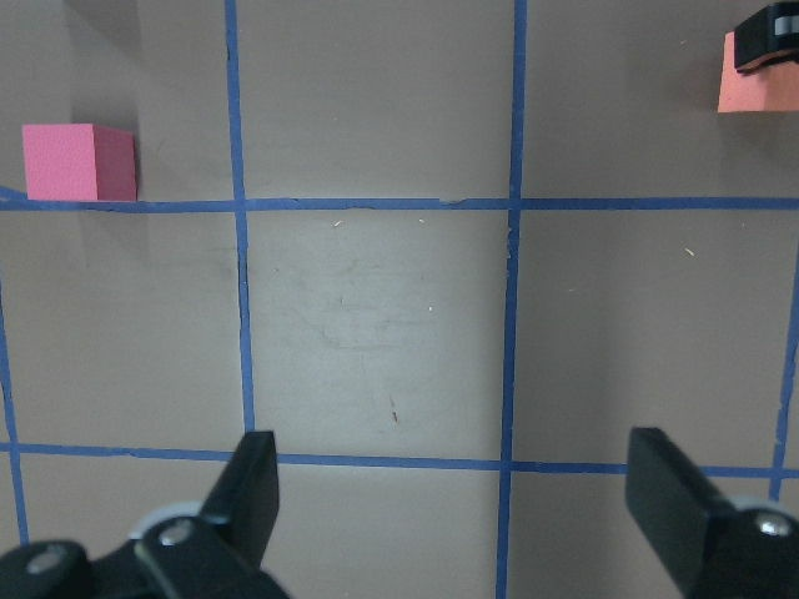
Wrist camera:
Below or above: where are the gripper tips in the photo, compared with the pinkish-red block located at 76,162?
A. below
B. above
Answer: A
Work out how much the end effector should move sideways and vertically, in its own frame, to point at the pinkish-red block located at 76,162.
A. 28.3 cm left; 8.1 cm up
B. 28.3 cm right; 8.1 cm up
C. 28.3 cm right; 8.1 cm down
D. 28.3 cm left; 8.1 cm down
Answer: A
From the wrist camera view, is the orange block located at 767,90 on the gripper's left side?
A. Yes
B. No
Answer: B
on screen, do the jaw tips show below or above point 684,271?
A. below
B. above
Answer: A
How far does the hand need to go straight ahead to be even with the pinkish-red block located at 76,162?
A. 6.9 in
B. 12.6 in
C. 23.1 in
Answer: B
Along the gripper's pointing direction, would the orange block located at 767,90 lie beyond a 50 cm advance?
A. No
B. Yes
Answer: A
